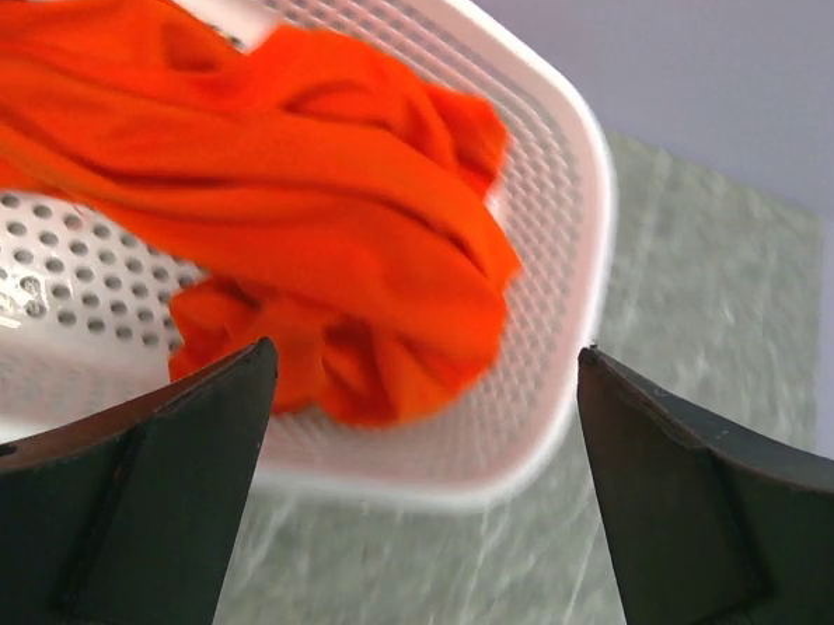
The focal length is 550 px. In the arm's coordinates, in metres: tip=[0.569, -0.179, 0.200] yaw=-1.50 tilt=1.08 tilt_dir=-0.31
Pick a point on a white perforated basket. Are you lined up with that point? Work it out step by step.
White perforated basket: pixel (89, 334)
Going straight down, the gripper lands at: (290, 347)
Gap right in the picture ≈ -0.073 m
Gap up in the picture ≈ 0.005 m
Picture right, in the arm's axes = (cos(yaw), sin(yaw)) = (cos(-1.50), sin(-1.50)) = (0.071, -0.997)
Picture up, in the arm's axes = (-sin(yaw), cos(yaw)) = (0.997, 0.071)
Move = gap right × picture right + gap up × picture up = -0.073 × (0.071, -0.997) + 0.005 × (0.997, 0.071) = (0.000, 0.073) m
Goal = tip + move = (0.569, -0.179) + (0.000, 0.073) = (0.569, -0.106) m
Length of the move = √(0.000² + 0.073²) = 0.073 m
Lined up (within 0.02 m)? 0.073 ≥ 0.02, so no
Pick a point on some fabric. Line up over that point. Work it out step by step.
Fabric: pixel (323, 177)
Going straight down, the gripper lands at: (290, 347)
Gap right in the picture ≈ 0.009 m
Gap up in the picture ≈ 0.076 m
Picture right, in the arm's axes = (cos(yaw), sin(yaw)) = (cos(-1.50), sin(-1.50)) = (0.071, -0.997)
Picture up, in the arm's axes = (-sin(yaw), cos(yaw)) = (0.997, 0.071)
Move = gap right × picture right + gap up × picture up = 0.009 × (0.071, -0.997) + 0.076 × (0.997, 0.071) = (0.076, -0.004) m
Goal = tip + move = (0.569, -0.179) + (0.076, -0.004) = (0.645, -0.183) m
Length of the move = √(0.076² + (-0.004)²) = 0.076 m
Lined up before moving (within 0.02 m)? 0.076 ≥ 0.02, so no
